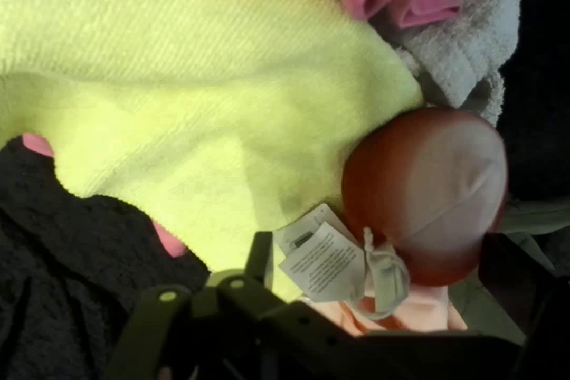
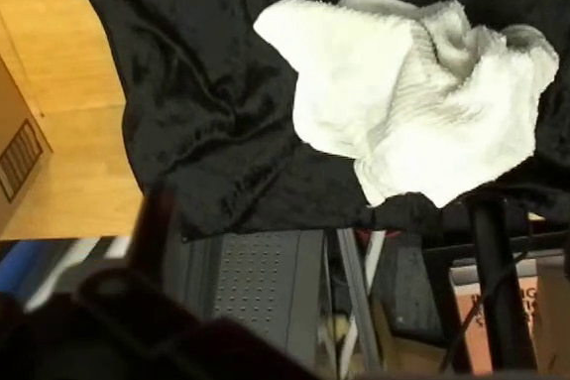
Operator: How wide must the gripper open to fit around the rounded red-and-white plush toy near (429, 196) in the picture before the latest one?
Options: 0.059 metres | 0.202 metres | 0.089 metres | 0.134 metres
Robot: 0.059 metres
